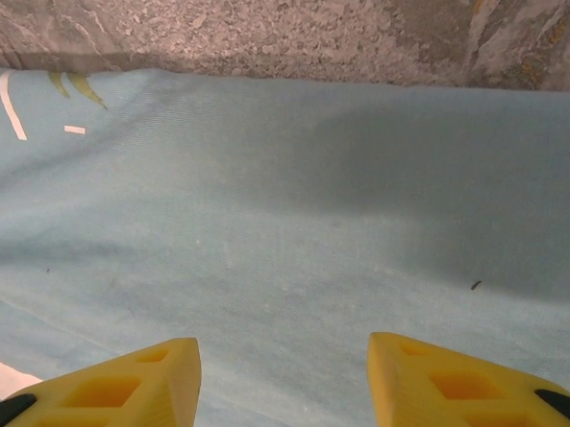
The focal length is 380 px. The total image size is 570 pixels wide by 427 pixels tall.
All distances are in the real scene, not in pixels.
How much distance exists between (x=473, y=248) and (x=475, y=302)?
0.018 meters

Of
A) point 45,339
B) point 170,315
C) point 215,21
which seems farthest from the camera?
point 45,339

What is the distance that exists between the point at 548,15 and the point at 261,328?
13.1cm

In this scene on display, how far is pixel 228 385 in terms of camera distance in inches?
6.50

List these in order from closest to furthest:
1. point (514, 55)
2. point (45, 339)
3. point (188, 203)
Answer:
1. point (514, 55)
2. point (188, 203)
3. point (45, 339)

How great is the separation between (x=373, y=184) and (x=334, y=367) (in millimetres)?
72

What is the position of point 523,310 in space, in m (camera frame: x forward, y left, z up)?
(0.110, -0.070, -0.028)

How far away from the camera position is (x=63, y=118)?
0.154 meters

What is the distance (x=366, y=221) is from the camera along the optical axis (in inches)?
4.72

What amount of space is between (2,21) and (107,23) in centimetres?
5.6

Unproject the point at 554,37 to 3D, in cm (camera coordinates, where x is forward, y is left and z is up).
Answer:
(9.0, -6.4, 4.2)

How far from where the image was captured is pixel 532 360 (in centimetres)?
11.4

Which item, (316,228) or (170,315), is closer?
(316,228)

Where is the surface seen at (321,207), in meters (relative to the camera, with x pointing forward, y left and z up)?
(0.124, -0.012, 0.002)

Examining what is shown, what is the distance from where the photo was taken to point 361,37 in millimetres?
105

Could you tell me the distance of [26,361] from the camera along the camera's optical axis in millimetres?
224

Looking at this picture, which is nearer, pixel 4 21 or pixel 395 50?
pixel 395 50

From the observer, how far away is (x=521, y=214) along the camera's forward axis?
0.339 feet

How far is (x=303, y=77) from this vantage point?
114 mm

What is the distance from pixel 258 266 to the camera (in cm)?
14.0

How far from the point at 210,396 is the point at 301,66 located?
0.482 feet

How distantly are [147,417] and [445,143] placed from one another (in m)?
0.096
